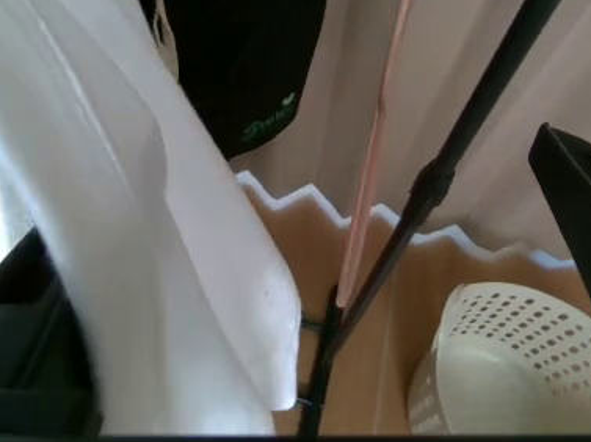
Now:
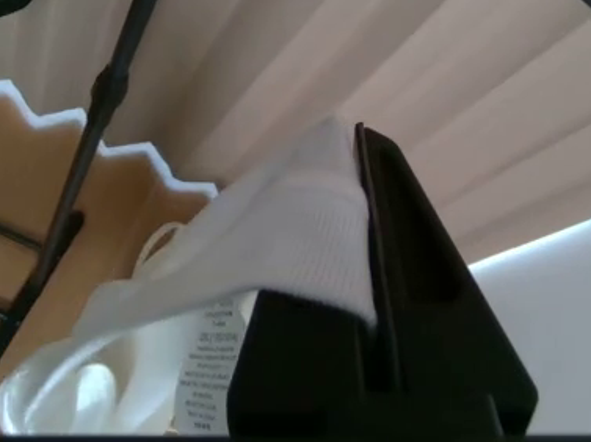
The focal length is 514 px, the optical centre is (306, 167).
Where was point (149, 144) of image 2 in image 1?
[383, 206]
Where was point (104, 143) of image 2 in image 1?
[344, 211]
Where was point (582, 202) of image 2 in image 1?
out of view
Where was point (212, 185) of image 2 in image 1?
[455, 227]
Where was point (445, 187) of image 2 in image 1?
out of view
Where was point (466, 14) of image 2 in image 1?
out of view
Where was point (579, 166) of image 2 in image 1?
out of view
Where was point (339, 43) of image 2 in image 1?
out of view
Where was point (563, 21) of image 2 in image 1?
out of view
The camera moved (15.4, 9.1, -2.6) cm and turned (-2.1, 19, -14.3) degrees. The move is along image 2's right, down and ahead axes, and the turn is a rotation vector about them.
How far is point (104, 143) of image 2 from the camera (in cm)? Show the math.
In image 1: (344, 211)
Lens distortion: small
With the camera's turn undone = (344, 211) rotated by (2.1, -19, 14.3) degrees = (162, 180)
Shift in x = 162 − 104 = 58 px
Pixels from centre = 162 − 306 = -144 px
Depth = (focal length × move right − pixels from centre × move ahead) ÷ shift = (514 × 15.4 − (-144) × (-2.6)) ÷ 58 = (7915.6 − 374.4) ÷ 58 = 7541.2 ÷ 58 = 130.0 cm
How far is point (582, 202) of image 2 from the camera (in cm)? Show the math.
In image 1: out of view, so can't triangulate
Depth by eye ≈ 105.7 cm
